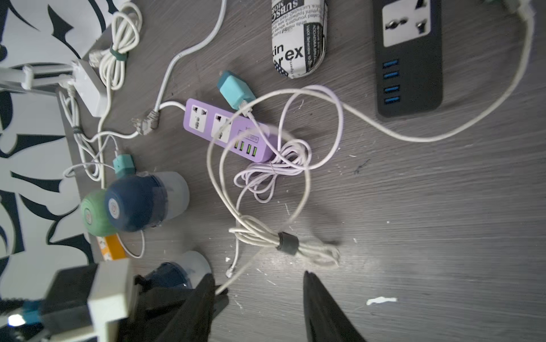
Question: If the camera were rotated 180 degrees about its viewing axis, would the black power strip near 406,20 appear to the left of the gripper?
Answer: yes

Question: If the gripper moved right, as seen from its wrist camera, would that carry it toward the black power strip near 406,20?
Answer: yes

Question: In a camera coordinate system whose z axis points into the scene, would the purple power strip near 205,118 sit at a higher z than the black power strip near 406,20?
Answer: yes

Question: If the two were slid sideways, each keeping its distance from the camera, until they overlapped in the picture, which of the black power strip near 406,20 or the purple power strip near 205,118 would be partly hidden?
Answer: the purple power strip

